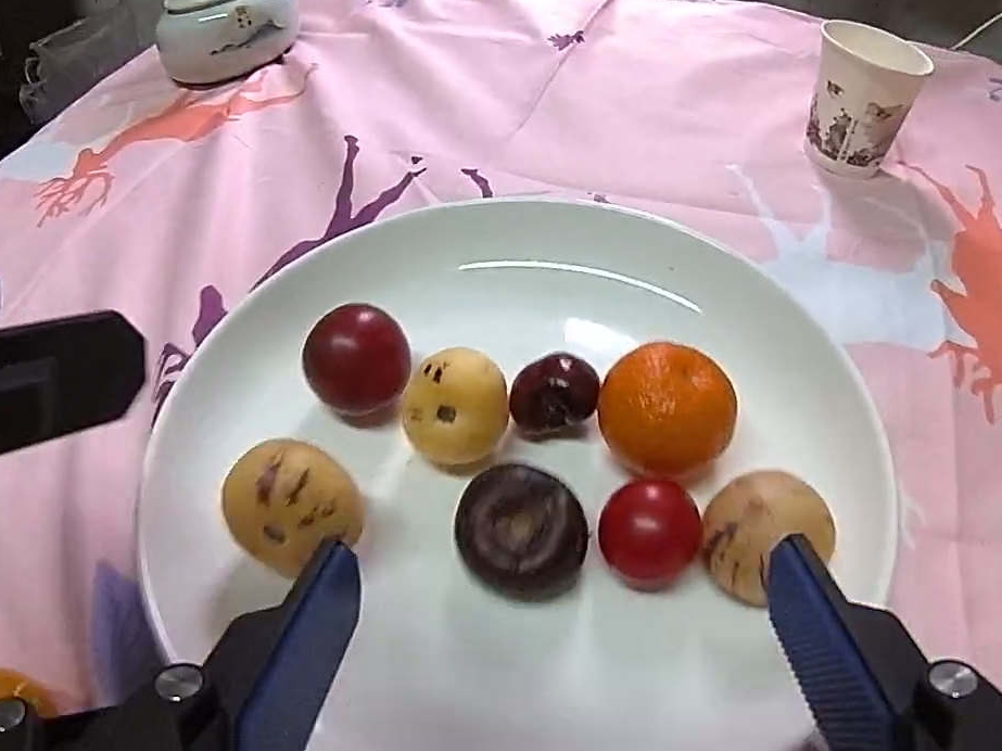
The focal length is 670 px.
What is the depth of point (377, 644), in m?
0.191
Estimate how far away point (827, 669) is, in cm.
8.8
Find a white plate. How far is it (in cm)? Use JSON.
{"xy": [597, 720], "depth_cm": 17.6}
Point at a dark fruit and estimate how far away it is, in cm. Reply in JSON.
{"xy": [519, 519], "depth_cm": 19.8}
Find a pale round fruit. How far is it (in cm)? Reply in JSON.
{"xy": [458, 396], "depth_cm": 21.3}
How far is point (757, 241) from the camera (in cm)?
32.4
